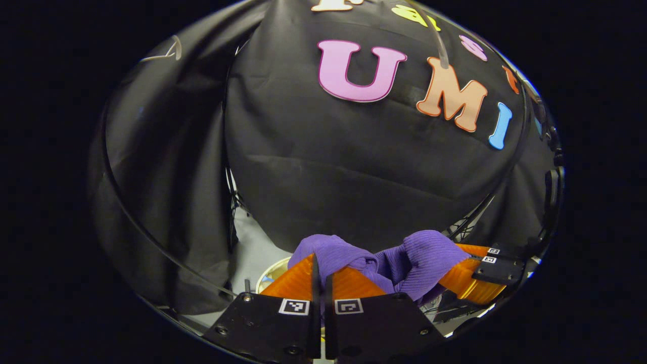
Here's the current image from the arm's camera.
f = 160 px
> Can you measure the purple ribbed garment located at 419,261 to the spot at 215,226? A rough figure will do. Spell it out.
Six hundred seventy-two millimetres
> Tell me how far into the scene the purple ribbed garment located at 419,261 sits, measured from the camera. A rough figure will do. Spell it out.
Ninety-eight millimetres
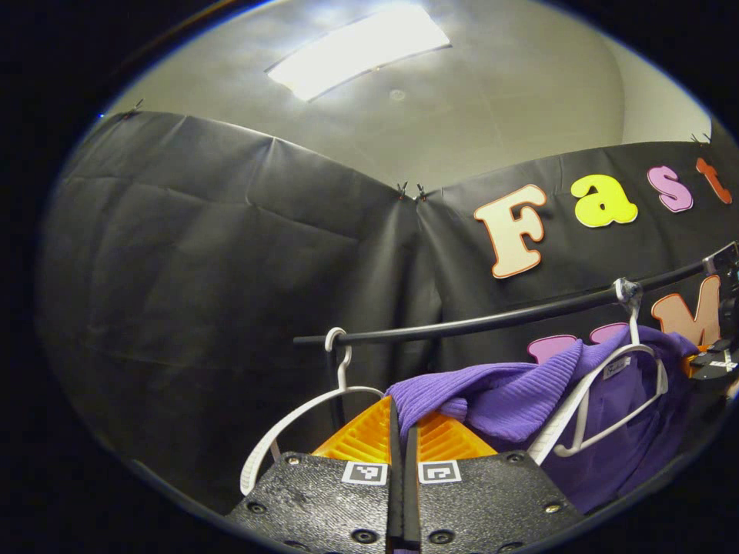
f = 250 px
> Can you measure the black rail located at 496,317 to the spot at 496,358? A rough figure will do. Spell it out.
Five hundred fifty-one millimetres
> Tell me how far into the scene the black rail located at 496,317 sits, measured from the camera. A rough figure will do. Spell it out.
Two hundred twenty-five millimetres
